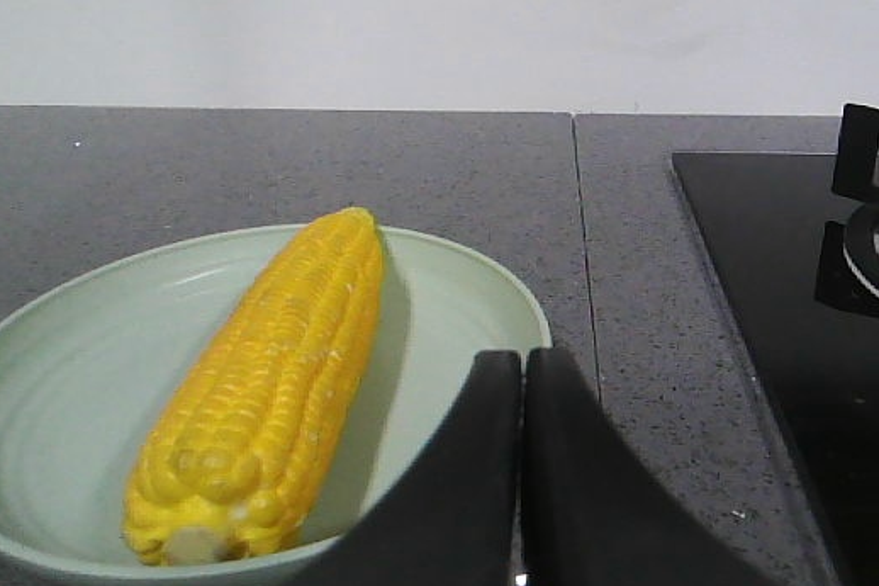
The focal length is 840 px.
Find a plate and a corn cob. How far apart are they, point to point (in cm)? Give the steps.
Plate: pixel (82, 367), depth: about 30.7 cm
Corn cob: pixel (233, 461), depth: about 21.9 cm
Difference across the image: about 8.6 cm
Depth difference = 30.7 - 21.9 = 8.8 cm
Distance = sqrt(difference across the image^2 + depth difference^2) = sqrt(8.6^2 + 8.8^2) = 12.3 cm
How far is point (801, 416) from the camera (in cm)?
29.2
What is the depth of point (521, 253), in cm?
41.8
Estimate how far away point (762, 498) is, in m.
0.262
